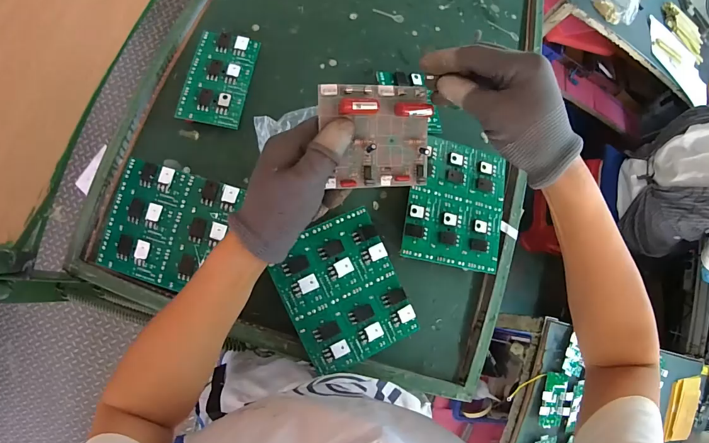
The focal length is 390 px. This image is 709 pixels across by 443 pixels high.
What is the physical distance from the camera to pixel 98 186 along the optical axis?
404mm

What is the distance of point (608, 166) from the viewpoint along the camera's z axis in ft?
3.608

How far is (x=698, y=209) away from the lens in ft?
2.437

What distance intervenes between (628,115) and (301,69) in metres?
1.441

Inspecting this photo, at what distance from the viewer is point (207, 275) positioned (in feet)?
0.937

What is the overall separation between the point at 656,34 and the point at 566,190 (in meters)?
1.453

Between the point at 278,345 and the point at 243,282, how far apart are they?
0.146 m

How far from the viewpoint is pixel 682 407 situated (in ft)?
2.342

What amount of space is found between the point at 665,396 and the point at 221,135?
3.849 feet

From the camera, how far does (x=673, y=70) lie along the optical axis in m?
0.956

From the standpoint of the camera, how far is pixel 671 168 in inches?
32.87

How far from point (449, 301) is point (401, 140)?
0.260 meters

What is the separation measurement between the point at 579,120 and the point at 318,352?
143.4 centimetres

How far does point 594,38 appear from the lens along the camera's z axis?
4.024ft

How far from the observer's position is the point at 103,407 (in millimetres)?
258

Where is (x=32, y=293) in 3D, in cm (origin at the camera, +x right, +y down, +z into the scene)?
(-37.9, 7.6, 34.0)

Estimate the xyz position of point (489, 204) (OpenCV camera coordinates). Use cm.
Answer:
(17.7, -2.4, 49.4)

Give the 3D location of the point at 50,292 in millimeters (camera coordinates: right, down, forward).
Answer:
(-371, 78, 366)
